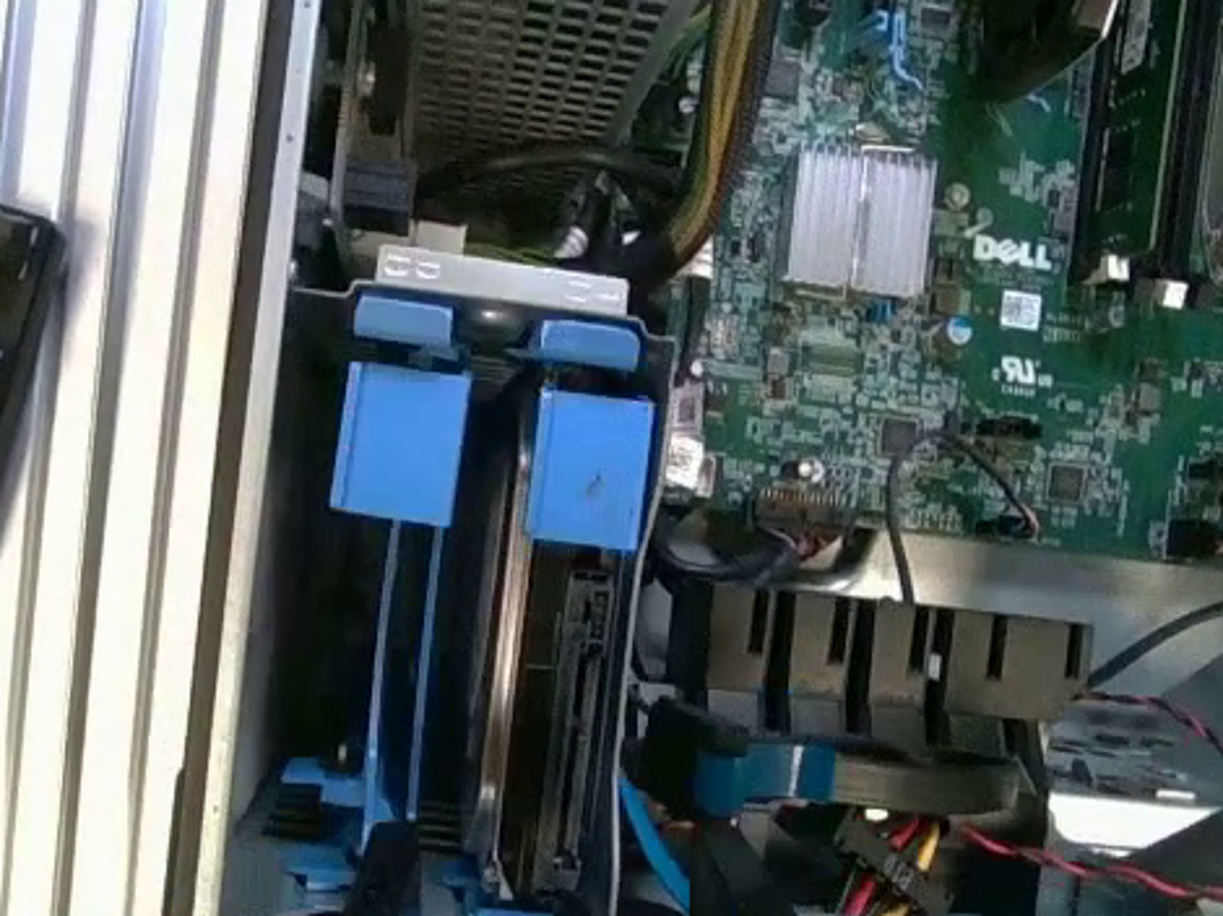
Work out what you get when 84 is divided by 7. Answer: Dividing 84 by 7 gives 12.
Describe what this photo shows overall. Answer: The photo looks into an open computer case. A circuit board fills the upper right, with a drive bay that has bright blue plastic parts near the middle. Cables run through the case, and a ridged, light-coloured surface lies along the left side.
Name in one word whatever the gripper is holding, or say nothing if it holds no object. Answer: Nothing
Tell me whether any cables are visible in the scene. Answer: Yes, several are visible.
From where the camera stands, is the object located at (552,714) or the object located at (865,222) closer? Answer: the object located at (552,714)
